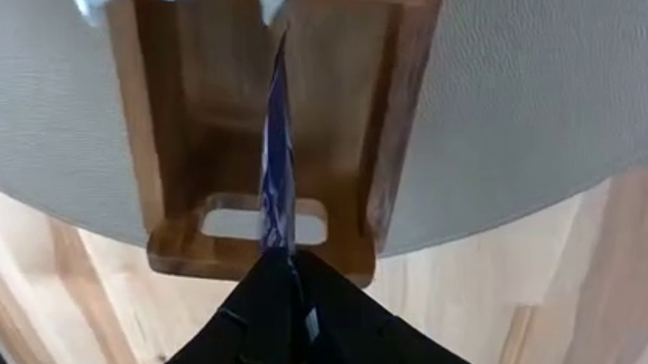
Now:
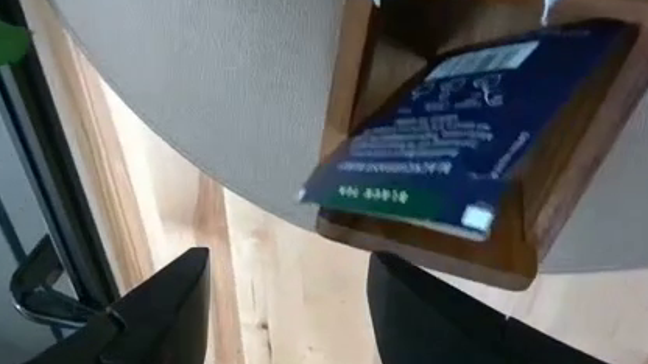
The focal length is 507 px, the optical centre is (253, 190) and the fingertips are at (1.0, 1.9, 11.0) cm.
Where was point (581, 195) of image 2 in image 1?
[398, 179]
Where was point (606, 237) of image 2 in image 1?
[443, 209]
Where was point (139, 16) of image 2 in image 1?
out of view
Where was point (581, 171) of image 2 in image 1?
[392, 158]
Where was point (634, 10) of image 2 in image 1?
out of view
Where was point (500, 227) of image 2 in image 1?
[336, 228]
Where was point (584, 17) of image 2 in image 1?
[347, 4]
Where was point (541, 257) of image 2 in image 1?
[379, 248]
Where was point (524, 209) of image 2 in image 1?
[357, 202]
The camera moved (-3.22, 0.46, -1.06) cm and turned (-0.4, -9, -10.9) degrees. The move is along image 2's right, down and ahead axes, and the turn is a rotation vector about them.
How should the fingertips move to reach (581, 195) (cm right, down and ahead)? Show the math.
Match in image 1: (398, 179)
Lens distortion: small
With the camera's turn undone = (398, 179) rotated by (0.4, 9, 10.9) degrees = (488, 212)
Disparity in x = 488 - 581 = -93 px
Pixels from centre = 488 - 253 = 235 px
Depth = (focal length * move right - pixels from centre * move ahead) / disparity = (507 * (-3.22) - 235 * (-1.06)) / (-93) = (-1632.54 - (-249.1)) / (-93) = -1383.44 / (-93) = 14.9 cm
Right of the camera = (x - centre x) * depth / focal length = (581 - 253) * 14.9 / 507 = 9.6 cm
Down from the camera = (y - centre y) * depth / focal length = (195 - 190) * 14.9 / 507 = 0.1 cm
From the fingertips = (right, down, depth) - fingertips = (9.6, 0.1, 14.9) - (1.0, 1.9, 11.0) = (8.6, -1.8, 3.9) cm
Between the fingers? no
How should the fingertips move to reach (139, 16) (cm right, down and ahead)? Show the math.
Match in image 1: out of view, so can't triangulate
Estimated depth ~ 21.7 cm
Right of the camera = (x - centre x) * depth / focal length = (139 - 253) * 21.7 / 507 = -4.9 cm
Down from the camera = (y - centre y) * depth / focal length = (16 - 190) * 21.7 / 507 = -7.4 cm
From the fingertips = (right, down, depth) - fingertips = (-4.9, -7.4, 21.7) - (1.0, 1.9, 11.0) = (-5.9, -9.3, 10.7) cm
Between the fingers? no
